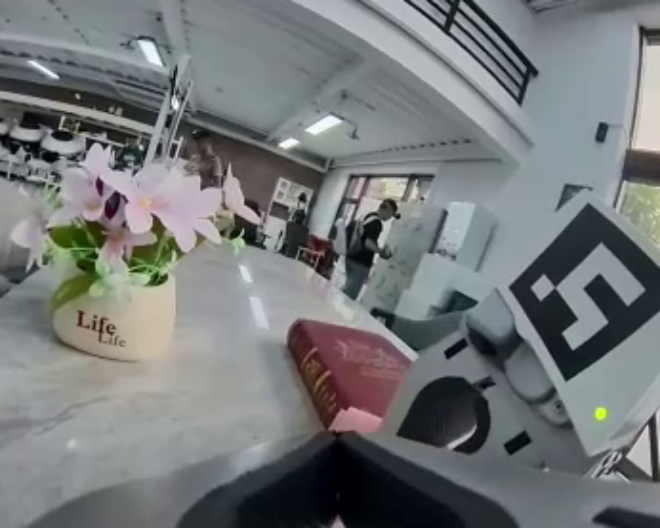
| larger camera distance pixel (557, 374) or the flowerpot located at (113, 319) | the flowerpot located at (113, 319) |
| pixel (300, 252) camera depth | 16 ft |
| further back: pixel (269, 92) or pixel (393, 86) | pixel (269, 92) |
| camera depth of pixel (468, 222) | 10 ft |
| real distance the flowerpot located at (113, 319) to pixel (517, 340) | 1 ft |
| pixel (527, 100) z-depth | 10 ft |
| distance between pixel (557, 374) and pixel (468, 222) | 11 ft |
